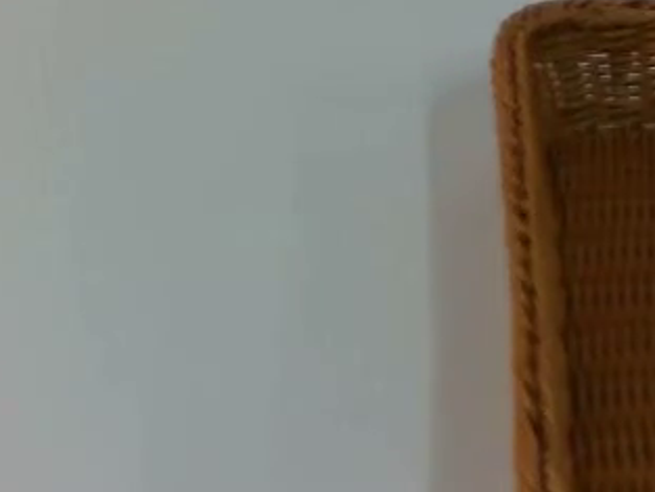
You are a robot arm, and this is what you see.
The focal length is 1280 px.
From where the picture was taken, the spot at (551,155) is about 24 inches away.
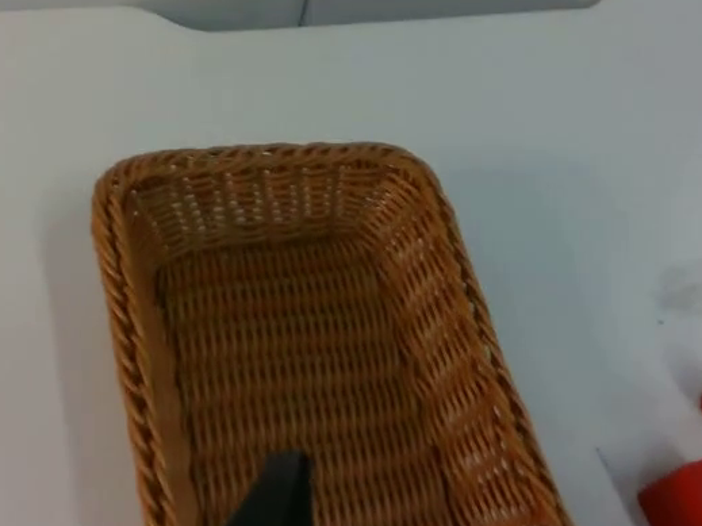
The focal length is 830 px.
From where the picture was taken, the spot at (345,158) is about 18 inches away.
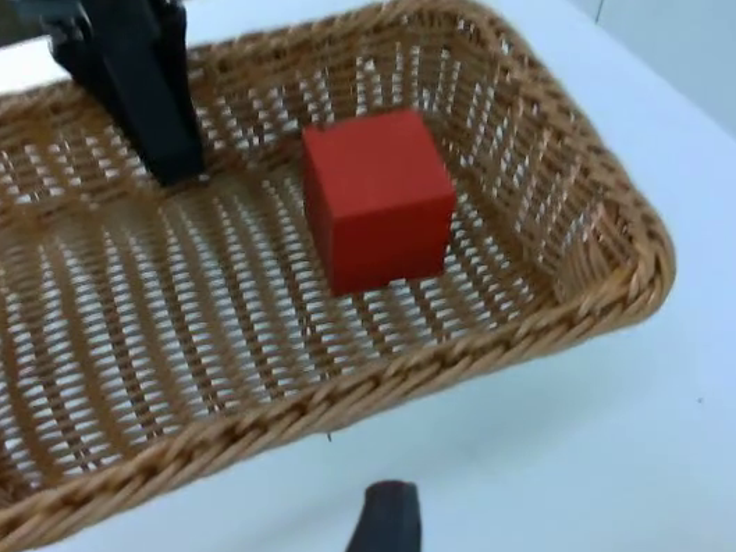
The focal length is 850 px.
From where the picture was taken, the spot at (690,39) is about 30 inches away.
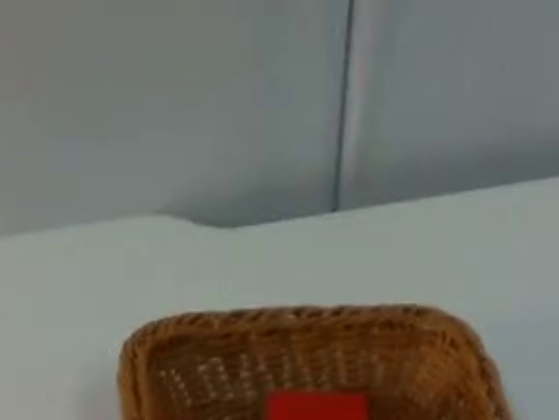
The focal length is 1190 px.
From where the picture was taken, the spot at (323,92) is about 31 inches away.
